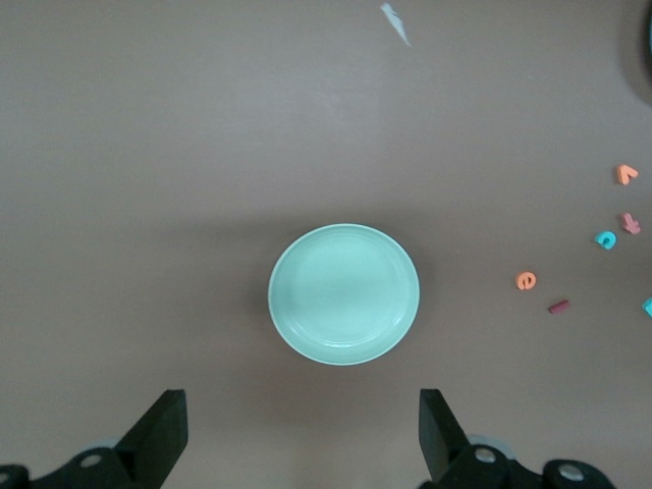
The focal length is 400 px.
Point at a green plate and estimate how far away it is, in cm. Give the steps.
Location: (342, 297)
Endpoints: (291, 346), (396, 242)
Size in pixels = √((396 − 291)² + (346 − 242)²) = 148 px
Physical size ≈ 19.7 cm
Depth = focal length × physical size ÷ size in pixels = 400 × 19.7 ÷ 148 = 53.2 cm
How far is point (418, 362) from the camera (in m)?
0.57
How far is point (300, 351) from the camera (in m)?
0.53
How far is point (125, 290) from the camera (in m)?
0.53
